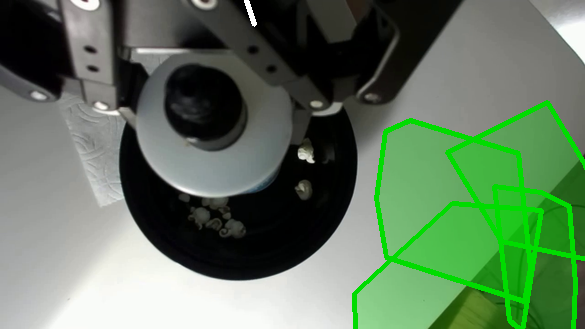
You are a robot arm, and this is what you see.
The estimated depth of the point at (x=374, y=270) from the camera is 12.5 inches.
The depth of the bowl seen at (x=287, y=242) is 10.9 inches.
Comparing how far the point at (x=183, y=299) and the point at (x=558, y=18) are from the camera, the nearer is the point at (x=183, y=299).
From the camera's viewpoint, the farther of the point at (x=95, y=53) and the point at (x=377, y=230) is the point at (x=377, y=230).
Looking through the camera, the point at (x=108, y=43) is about 3.3 inches away.
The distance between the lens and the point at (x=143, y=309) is 11.5 inches.
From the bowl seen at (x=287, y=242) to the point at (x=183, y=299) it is 4.3 inches.
